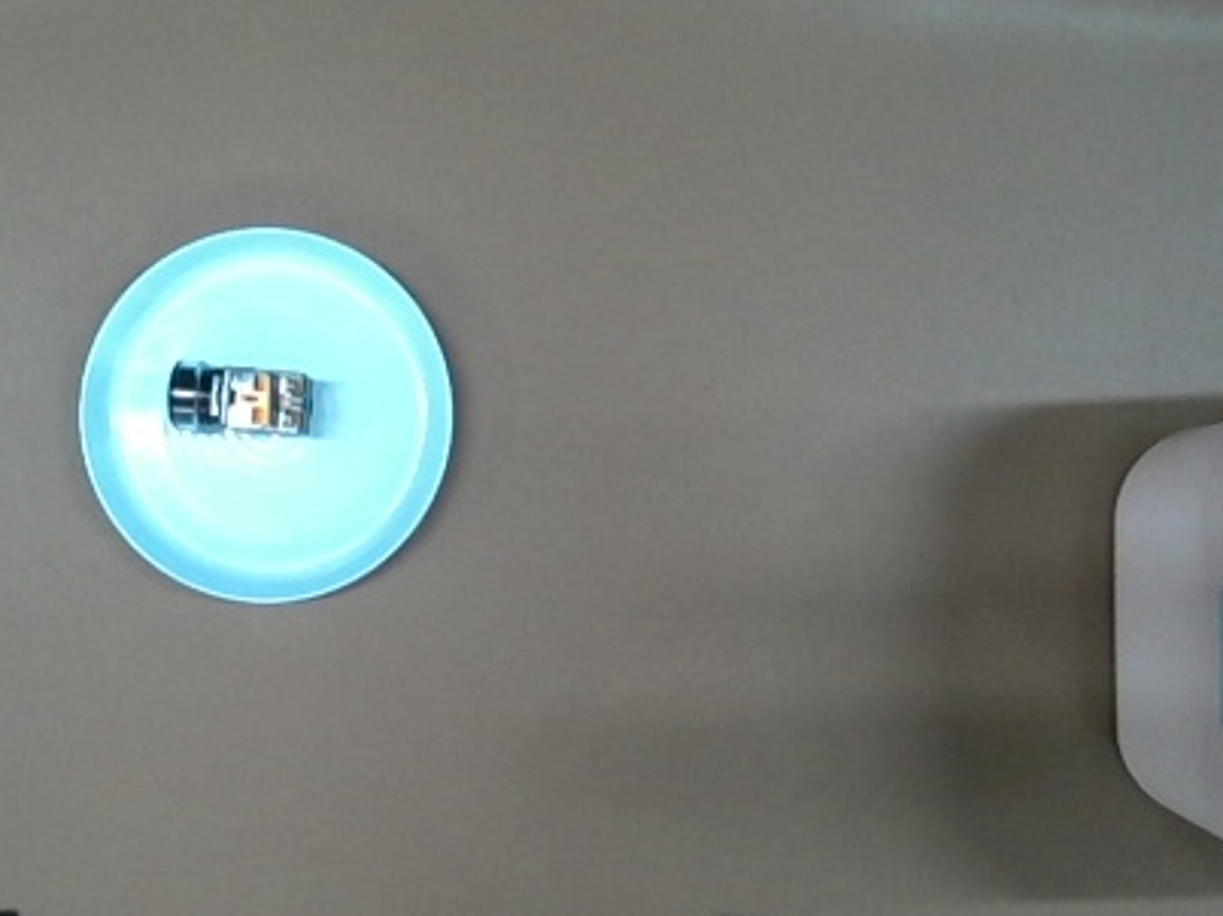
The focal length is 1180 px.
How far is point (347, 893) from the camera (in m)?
0.609
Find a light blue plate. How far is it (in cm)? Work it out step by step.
Location: (247, 517)
Edge pixels: (265, 229), (265, 602)
Size in pixels = 602 - 229 = 373 px
Actual size ≈ 18.6 cm
Distance = focal length · actual size / size in pixels = 1180 · 18.6 / 373 = 58.8 cm
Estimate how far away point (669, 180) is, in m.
0.597
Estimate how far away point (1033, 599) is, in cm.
60.2
